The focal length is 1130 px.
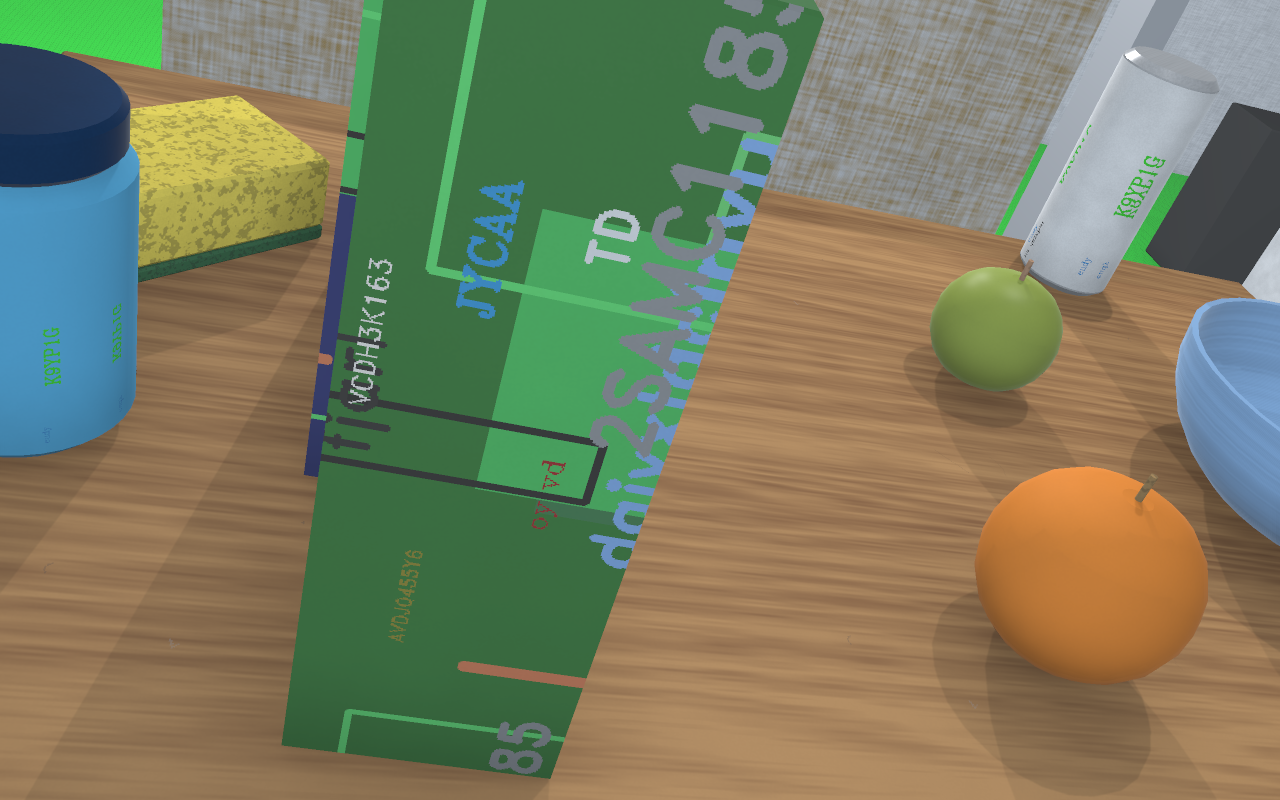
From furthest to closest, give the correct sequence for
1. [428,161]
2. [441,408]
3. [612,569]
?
[612,569] → [441,408] → [428,161]

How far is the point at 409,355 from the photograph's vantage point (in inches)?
8.75

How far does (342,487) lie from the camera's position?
24.1cm

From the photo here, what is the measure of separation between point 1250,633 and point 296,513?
36.1 cm

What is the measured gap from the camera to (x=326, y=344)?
34.3 centimetres

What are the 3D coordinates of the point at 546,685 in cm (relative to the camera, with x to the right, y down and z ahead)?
(-2.3, 7.1, 28.1)

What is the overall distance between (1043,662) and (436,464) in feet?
0.76

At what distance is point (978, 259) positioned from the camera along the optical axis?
670 mm

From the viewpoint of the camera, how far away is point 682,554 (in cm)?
39.1

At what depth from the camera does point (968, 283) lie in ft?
1.71

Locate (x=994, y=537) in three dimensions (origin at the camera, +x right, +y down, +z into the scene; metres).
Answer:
(0.119, 0.046, 0.379)

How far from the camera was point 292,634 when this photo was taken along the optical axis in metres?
0.32

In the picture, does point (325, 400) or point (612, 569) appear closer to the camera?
point (612, 569)

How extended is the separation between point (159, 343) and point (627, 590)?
19.1 cm

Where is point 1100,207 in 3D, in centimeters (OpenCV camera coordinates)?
(25.6, -10.7, 63.1)

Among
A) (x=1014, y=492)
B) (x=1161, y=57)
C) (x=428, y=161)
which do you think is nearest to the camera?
(x=428, y=161)

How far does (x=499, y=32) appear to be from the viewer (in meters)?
0.19

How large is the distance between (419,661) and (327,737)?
3.8cm

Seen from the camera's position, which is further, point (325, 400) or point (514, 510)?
point (325, 400)

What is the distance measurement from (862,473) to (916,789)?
0.15 metres

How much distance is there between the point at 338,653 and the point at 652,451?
0.10 meters

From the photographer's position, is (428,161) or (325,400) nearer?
(428,161)

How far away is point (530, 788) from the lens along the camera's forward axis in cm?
30.0
